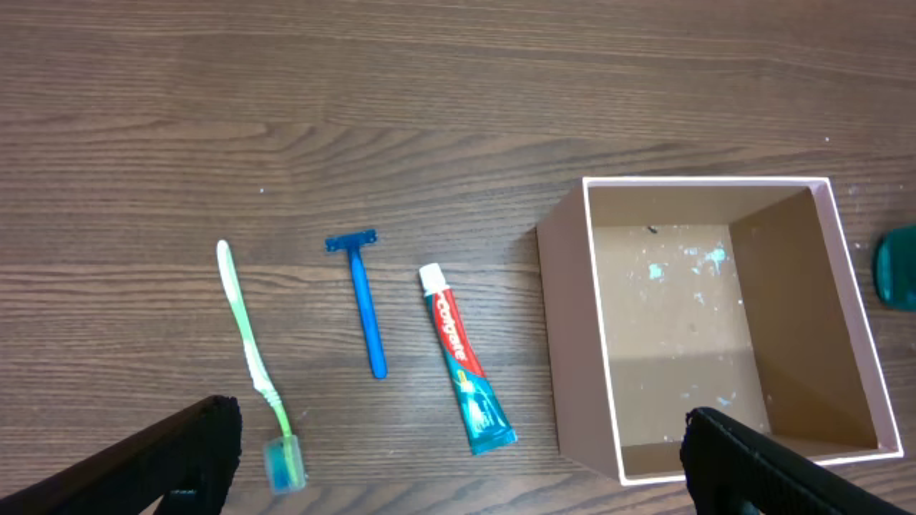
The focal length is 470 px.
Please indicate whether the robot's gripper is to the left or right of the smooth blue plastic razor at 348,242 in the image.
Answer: right
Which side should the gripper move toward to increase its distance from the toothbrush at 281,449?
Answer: right
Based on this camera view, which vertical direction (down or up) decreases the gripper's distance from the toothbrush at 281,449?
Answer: down
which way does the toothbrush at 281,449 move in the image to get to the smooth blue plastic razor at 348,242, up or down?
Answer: up
